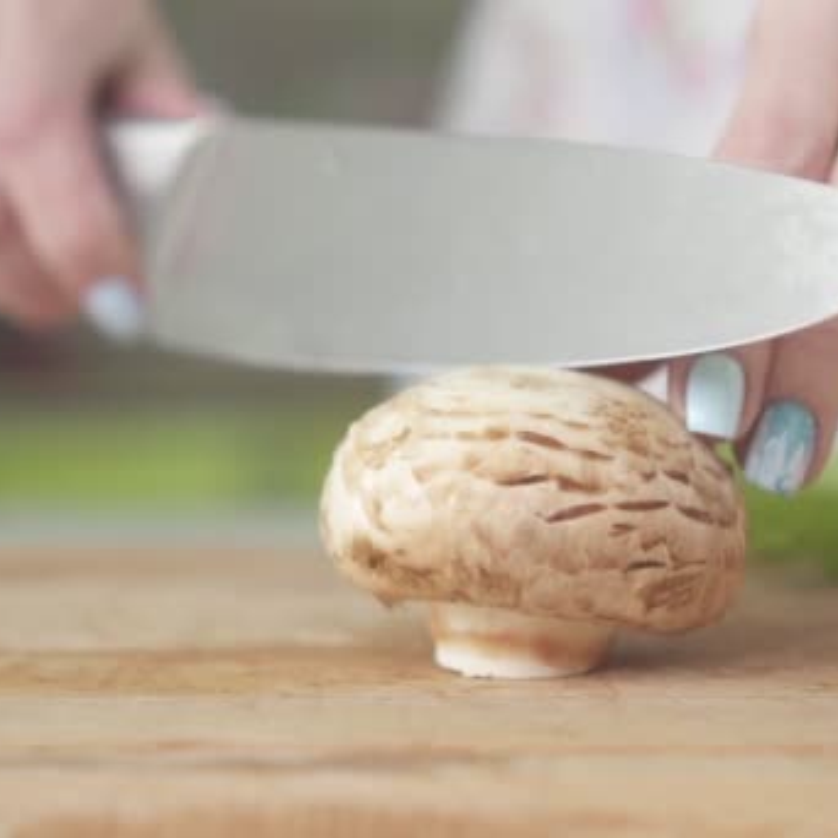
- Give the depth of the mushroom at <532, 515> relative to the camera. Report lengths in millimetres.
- It's roughly 360 mm from the lens.
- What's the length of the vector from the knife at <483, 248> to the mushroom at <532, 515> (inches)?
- It's about 4.3 in.
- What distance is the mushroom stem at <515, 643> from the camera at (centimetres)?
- Its depth is about 37.9 cm.
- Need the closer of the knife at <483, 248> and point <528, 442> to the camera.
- That would be point <528, 442>.
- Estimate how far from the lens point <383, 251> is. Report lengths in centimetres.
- The depth is 48.0 cm.
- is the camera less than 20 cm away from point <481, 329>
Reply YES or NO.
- NO
